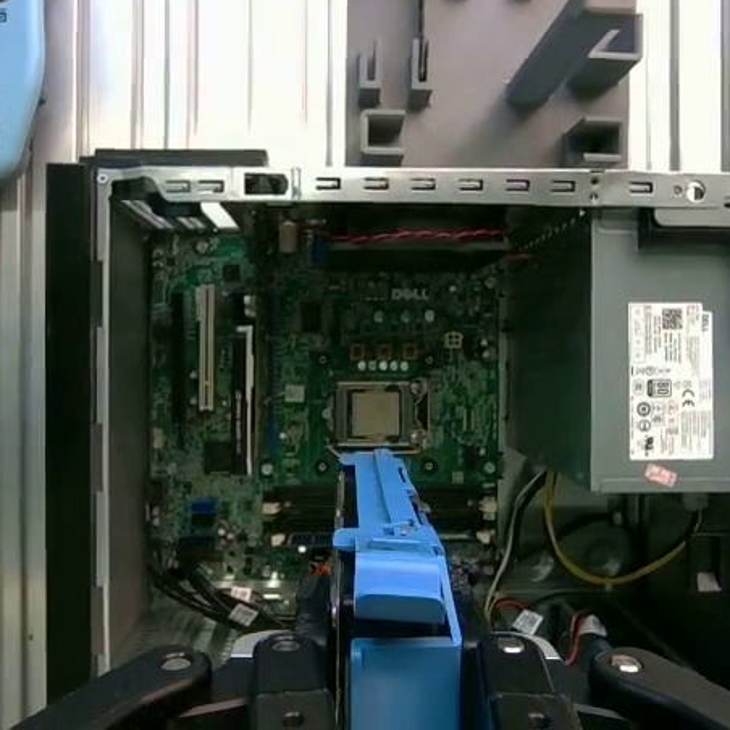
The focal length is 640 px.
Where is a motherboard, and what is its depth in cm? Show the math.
Location: (291, 362)
Edge pixels: (151, 405), (498, 405)
Size in pixels = 498 - 151 = 347 px
Physical size ≈ 24.3 cm
Depth = focal length × physical size / size in pixels = 640 × 24.3 / 347 = 44.8 cm
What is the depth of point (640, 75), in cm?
47.2
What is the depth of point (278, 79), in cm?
46.2
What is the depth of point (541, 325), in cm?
38.7
